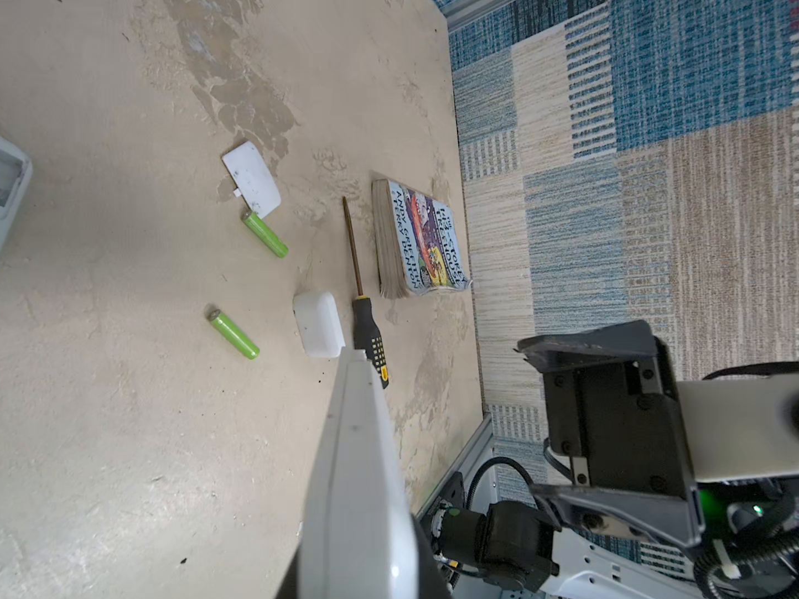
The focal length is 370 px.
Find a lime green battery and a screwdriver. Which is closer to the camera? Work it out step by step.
Lime green battery: pixel (216, 316), depth ≈ 25.0 cm
Screwdriver: pixel (367, 333), depth ≈ 37.9 cm
Compare the depths: 25.0 < 37.9
Closer to the camera: lime green battery
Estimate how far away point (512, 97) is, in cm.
67.7
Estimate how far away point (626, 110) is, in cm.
58.8
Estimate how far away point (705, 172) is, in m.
0.546
